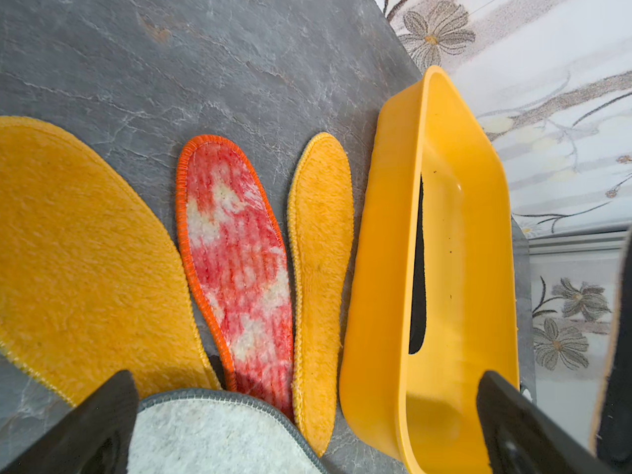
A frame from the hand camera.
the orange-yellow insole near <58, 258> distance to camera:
0.15 m.
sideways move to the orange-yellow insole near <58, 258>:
0.11 m to the left.
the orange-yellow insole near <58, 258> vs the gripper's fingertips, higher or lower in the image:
Higher.
